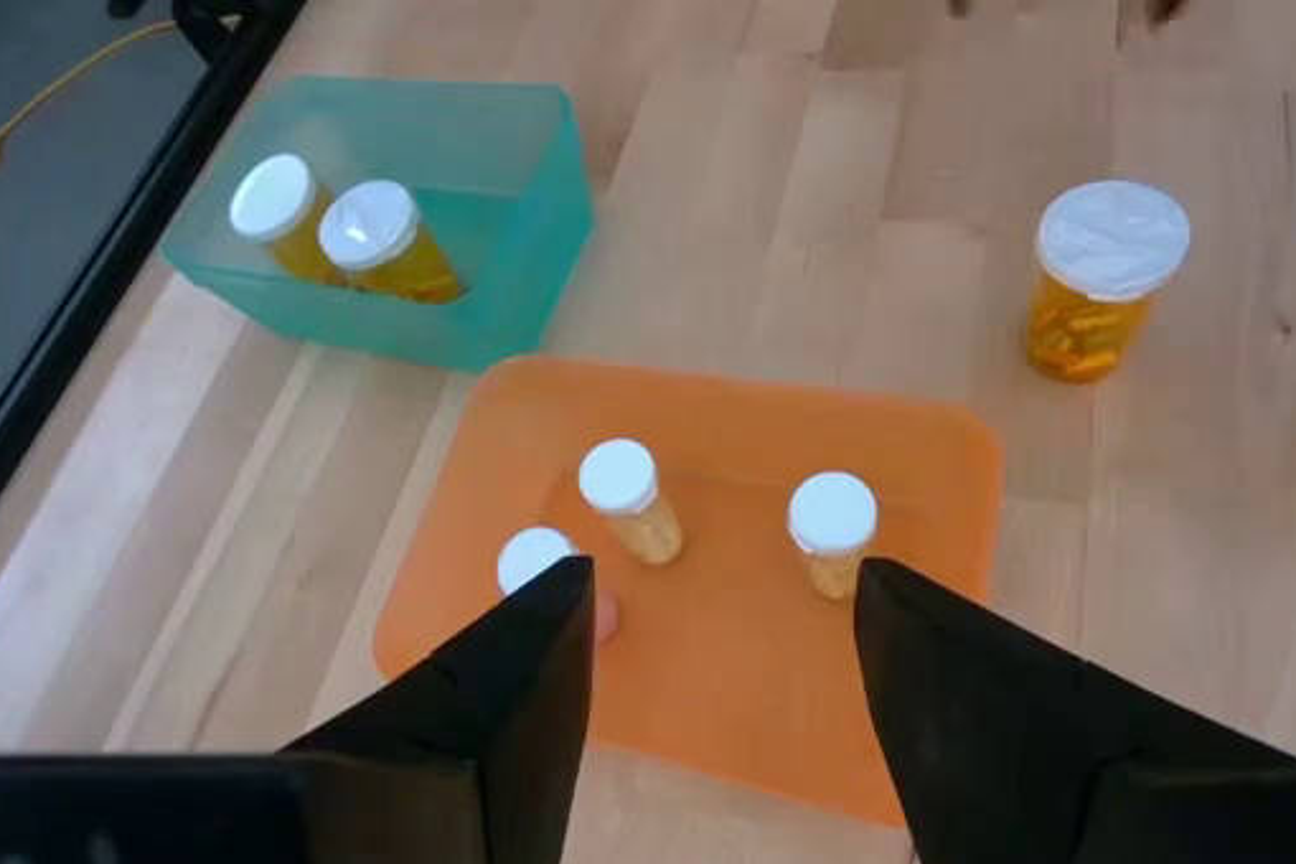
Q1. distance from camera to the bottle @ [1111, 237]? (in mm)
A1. It's about 276 mm away.

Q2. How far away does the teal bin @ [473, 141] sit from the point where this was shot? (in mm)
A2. 422 mm from the camera.

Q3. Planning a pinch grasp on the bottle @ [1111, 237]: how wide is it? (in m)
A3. That'd be about 0.044 m.

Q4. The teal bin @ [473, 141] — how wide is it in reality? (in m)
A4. Approximately 0.139 m.

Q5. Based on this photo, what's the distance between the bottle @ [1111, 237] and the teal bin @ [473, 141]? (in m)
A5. Looks like 0.300 m.

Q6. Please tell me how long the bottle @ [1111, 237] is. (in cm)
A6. around 7.5 cm

